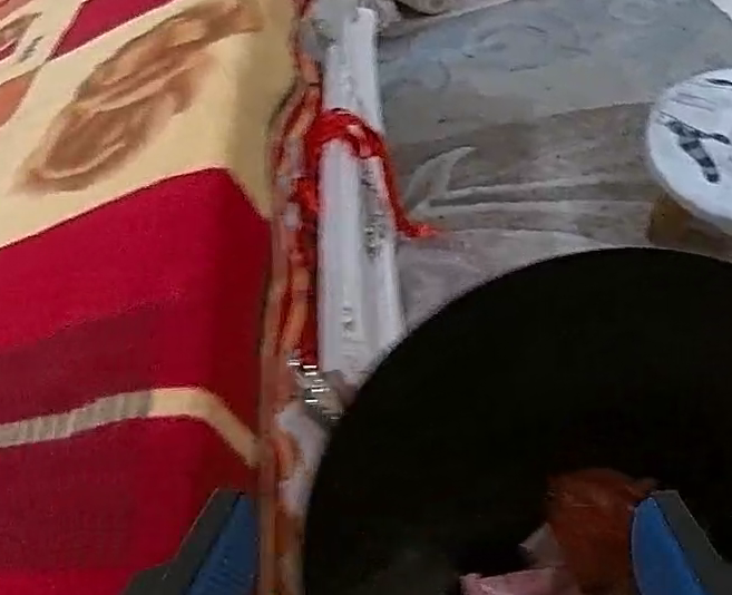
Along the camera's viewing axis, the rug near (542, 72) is 111 centimetres out.
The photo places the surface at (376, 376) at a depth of 24 centimetres.
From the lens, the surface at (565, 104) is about 103 centimetres away.
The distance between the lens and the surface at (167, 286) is 29 centimetres.
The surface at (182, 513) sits 22 centimetres from the camera.
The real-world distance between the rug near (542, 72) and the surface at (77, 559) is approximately 108 centimetres.
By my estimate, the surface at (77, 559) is 22 centimetres from the camera.
